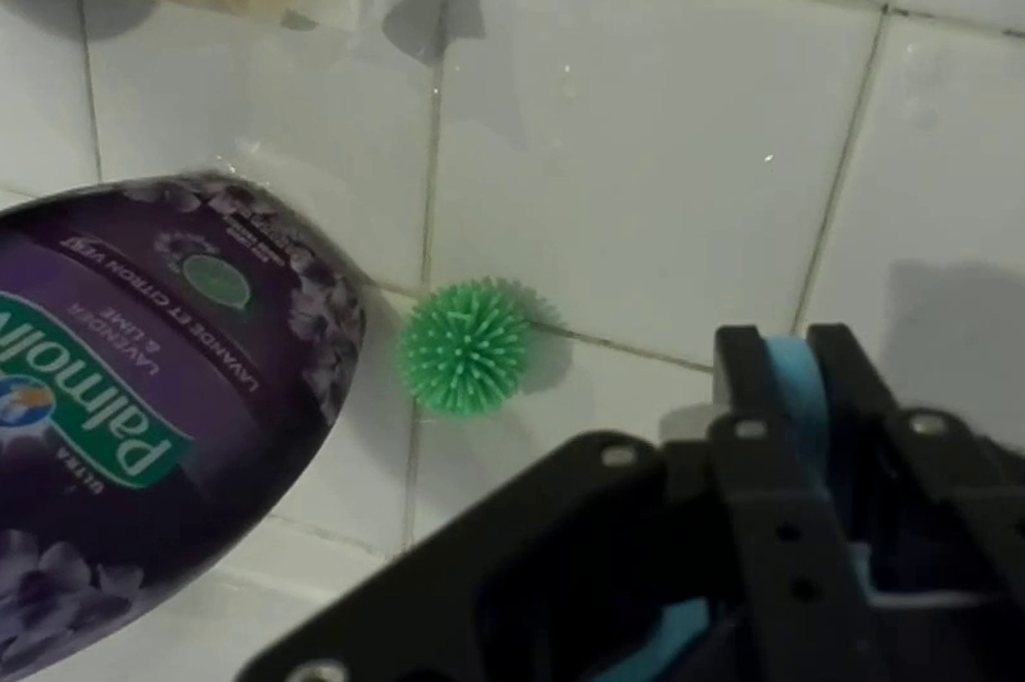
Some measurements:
Is the purple Palmolive bottle or the green spiky ball the nearer one?
(A) the purple Palmolive bottle
(B) the green spiky ball
-> A
Across, is the green spiky ball bigger than 50 mm?
(A) No
(B) Yes
-> A
